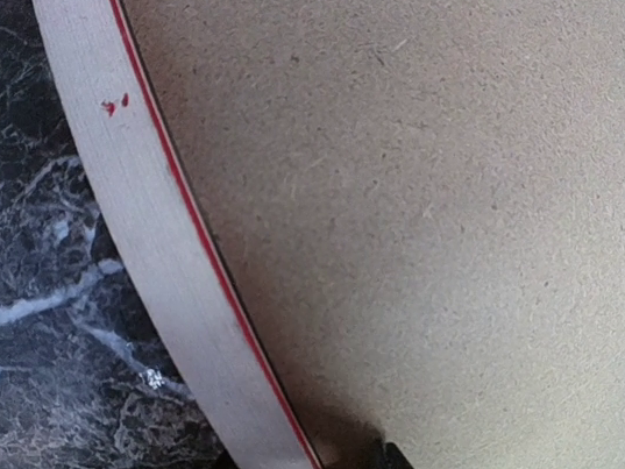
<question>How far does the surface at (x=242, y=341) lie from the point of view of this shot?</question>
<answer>Roughly 7.2 centimeters.</answer>
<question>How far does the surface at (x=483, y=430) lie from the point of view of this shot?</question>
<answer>Roughly 9.4 centimeters.</answer>
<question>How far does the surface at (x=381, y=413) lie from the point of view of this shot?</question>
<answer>Roughly 8.8 centimeters.</answer>
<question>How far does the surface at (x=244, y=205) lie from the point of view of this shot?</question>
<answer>Roughly 7.6 centimeters.</answer>
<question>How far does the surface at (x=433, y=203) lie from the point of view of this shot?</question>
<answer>Roughly 8.1 centimeters.</answer>
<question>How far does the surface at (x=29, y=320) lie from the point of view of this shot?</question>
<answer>Roughly 8.4 centimeters.</answer>
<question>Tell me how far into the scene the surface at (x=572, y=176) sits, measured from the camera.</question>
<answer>Roughly 8.5 centimeters.</answer>
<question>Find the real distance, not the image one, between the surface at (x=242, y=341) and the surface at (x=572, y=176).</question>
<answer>Roughly 8.6 centimeters.</answer>
